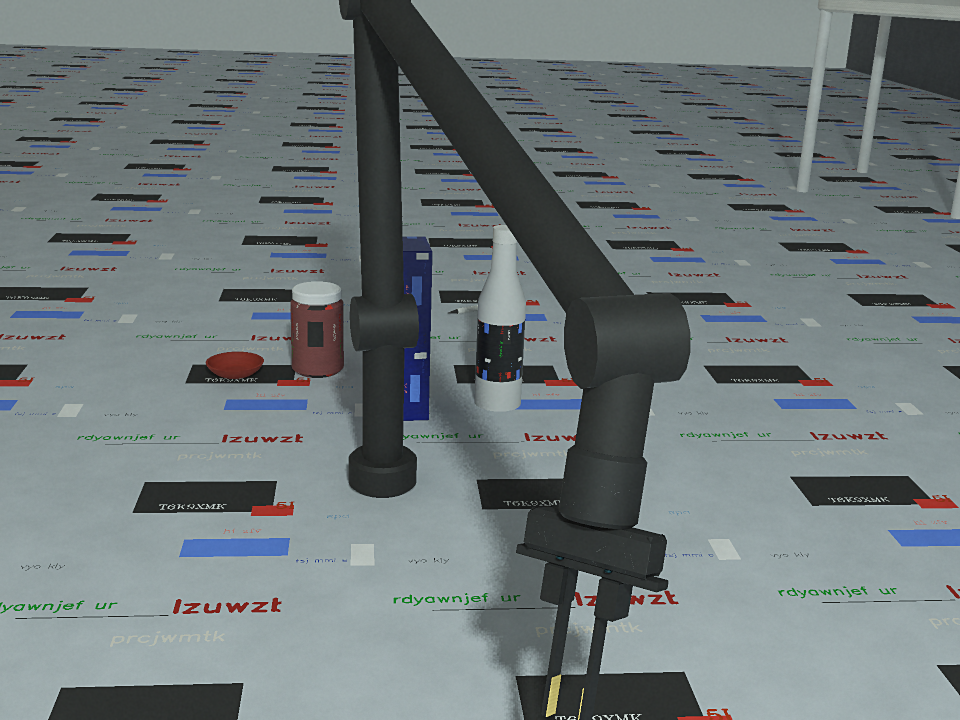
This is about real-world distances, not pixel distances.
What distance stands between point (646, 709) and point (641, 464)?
28.8cm

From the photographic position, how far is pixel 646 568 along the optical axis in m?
0.680

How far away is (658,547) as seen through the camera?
2.263 feet

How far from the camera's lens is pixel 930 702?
2.994ft

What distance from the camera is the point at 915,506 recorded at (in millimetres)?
1236

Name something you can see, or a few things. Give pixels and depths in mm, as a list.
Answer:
- jar [317,329]: 1498 mm

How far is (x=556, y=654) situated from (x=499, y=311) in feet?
2.364

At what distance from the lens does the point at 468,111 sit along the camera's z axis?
0.889 m

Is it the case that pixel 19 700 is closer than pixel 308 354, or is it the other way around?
pixel 19 700

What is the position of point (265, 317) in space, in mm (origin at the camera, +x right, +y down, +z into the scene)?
(-332, -66, 1759)

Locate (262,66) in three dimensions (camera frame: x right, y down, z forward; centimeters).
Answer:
(-95.6, -129.0, 500.3)

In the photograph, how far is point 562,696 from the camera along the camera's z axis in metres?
0.902

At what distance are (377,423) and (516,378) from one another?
0.957 ft

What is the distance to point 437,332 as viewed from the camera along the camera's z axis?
5.650ft

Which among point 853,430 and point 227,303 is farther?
point 227,303

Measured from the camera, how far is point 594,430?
2.276ft

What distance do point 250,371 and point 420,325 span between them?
0.904ft
